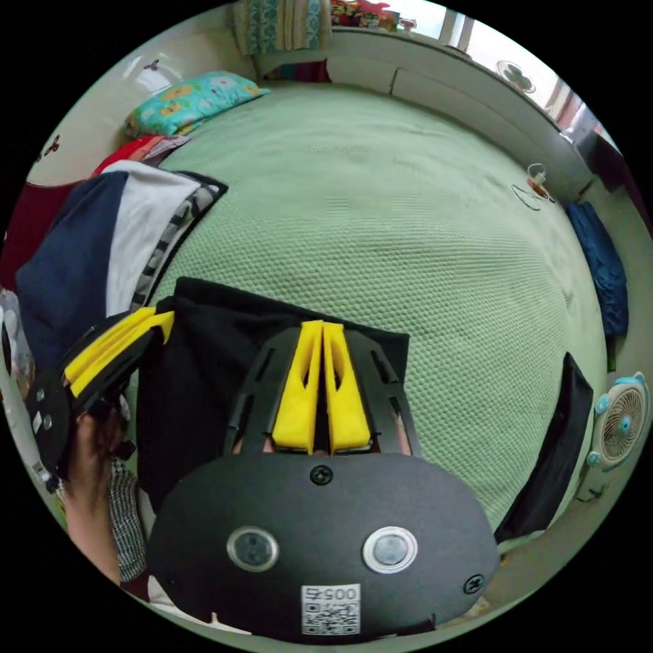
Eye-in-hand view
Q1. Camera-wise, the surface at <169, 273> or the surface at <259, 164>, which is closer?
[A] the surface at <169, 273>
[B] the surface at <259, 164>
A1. [A]

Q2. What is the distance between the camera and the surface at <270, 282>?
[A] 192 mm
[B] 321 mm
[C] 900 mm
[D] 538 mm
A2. [A]

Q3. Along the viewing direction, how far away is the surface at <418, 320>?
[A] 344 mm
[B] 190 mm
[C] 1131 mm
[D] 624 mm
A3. [B]

